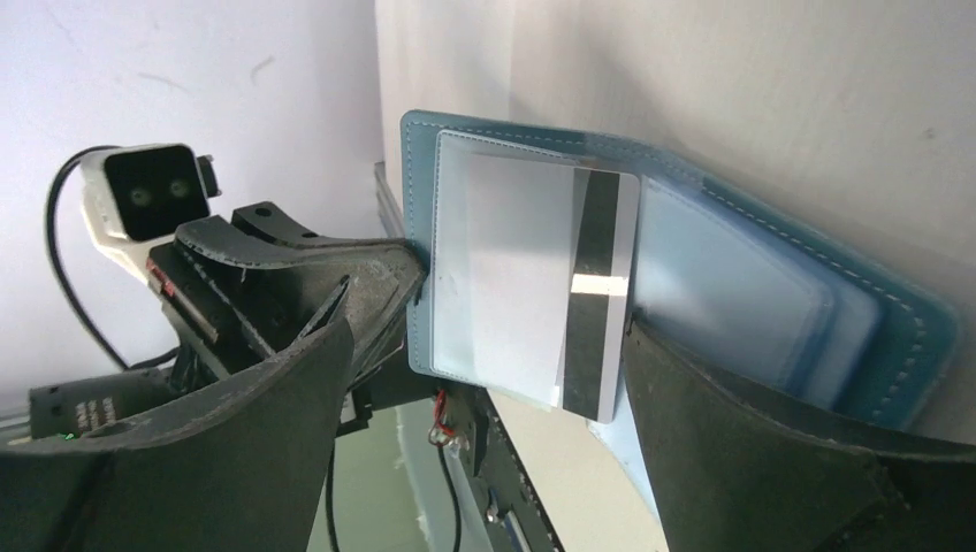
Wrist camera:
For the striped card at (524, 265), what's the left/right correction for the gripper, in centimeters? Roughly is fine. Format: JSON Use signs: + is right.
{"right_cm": 1}
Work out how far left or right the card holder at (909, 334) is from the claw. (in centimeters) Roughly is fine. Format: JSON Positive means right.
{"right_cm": 7}
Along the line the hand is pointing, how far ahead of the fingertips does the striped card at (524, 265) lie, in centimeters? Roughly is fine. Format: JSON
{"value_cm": 2}
